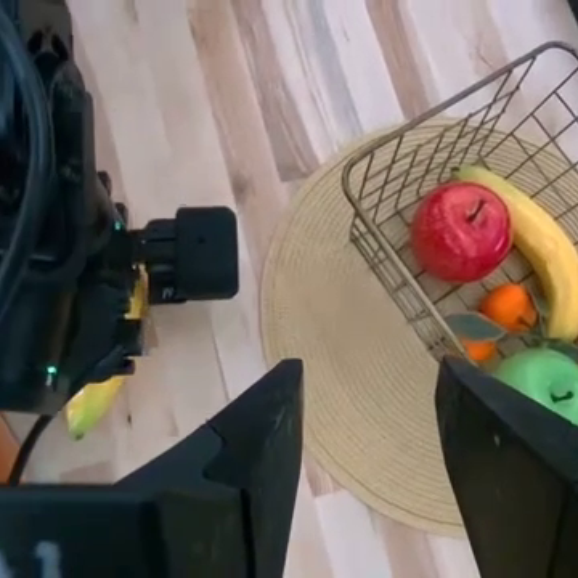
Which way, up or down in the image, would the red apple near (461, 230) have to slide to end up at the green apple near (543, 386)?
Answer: down
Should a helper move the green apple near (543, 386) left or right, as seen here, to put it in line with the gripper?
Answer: left
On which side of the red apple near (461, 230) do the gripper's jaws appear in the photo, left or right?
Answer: left
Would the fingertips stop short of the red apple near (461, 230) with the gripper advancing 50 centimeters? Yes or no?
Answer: no
